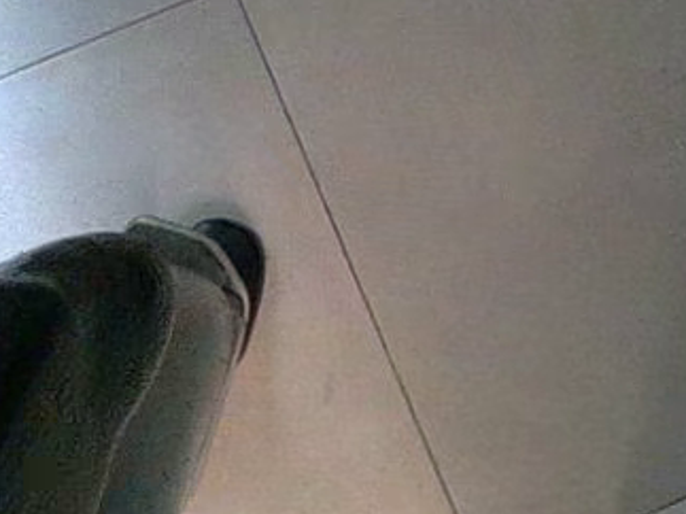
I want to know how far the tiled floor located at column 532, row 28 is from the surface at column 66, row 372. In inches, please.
22.6
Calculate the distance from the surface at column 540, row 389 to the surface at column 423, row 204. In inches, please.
6.5
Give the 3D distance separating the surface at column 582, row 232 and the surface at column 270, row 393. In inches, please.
10.1
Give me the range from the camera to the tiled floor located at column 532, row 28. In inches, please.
23.5
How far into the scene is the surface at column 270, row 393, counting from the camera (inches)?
24.9
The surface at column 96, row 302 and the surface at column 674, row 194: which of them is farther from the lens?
surface at column 674, row 194
